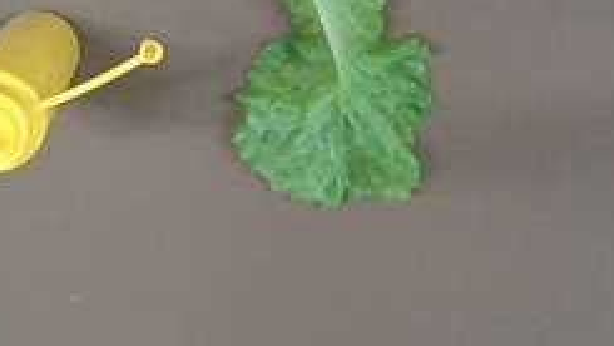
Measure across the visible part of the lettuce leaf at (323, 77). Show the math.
Physical size ≈ 10.5 cm
Endpoints: (257, 55), (426, 111)
Apparent size = √((426 − 257)² + (111 − 55)²) = 178 px
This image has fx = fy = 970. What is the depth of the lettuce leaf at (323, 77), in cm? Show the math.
Depth = focal length × physical size / apparent size = 970 × 10.5 / 178 = 57.2 cm
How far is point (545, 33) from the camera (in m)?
0.572
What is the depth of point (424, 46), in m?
0.562
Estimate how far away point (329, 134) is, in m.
0.561
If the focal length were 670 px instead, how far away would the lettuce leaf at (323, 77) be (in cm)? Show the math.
Depth = focal length × physical size / apparent size = 670 × 10.5 / 178 = 39.5 cm
